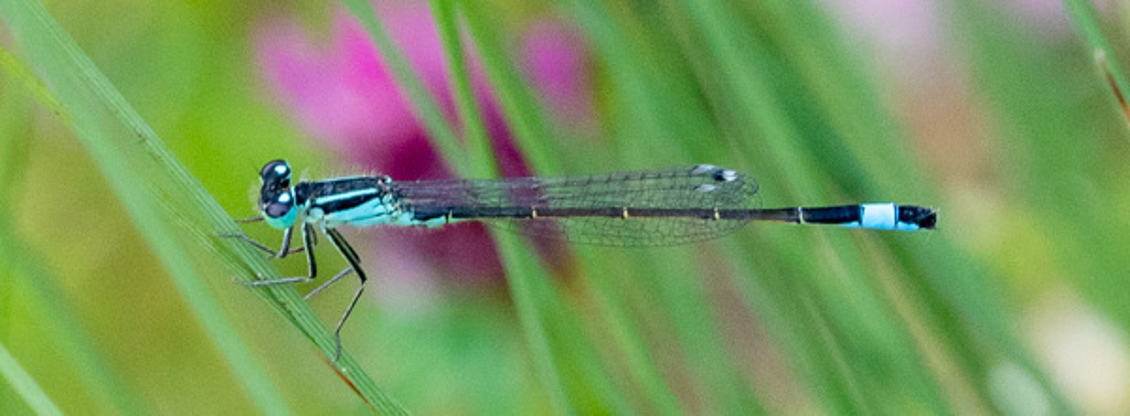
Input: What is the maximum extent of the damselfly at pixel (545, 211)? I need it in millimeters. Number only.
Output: 33
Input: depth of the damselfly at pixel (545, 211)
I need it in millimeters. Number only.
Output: 59
